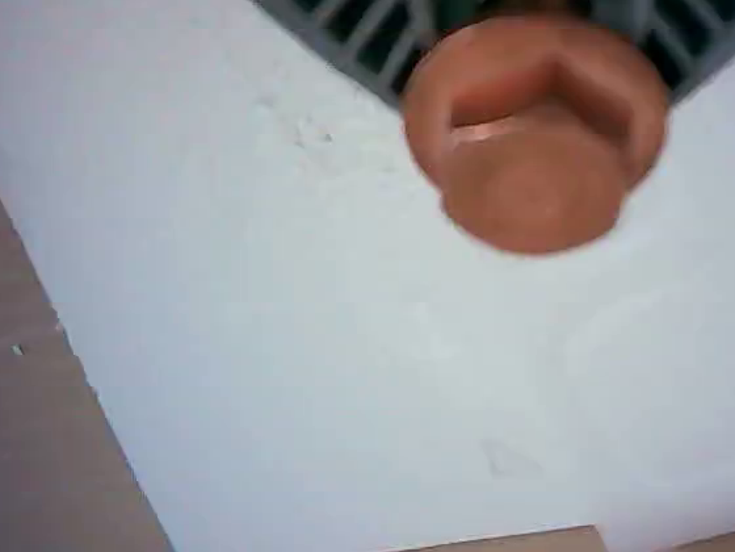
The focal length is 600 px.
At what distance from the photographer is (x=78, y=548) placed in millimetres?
243

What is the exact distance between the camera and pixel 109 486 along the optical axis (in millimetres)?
253

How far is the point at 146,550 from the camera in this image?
253 millimetres

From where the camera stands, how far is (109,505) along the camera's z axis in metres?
0.251

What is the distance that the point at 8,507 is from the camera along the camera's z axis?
0.779ft

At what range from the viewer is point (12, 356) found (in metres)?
0.249
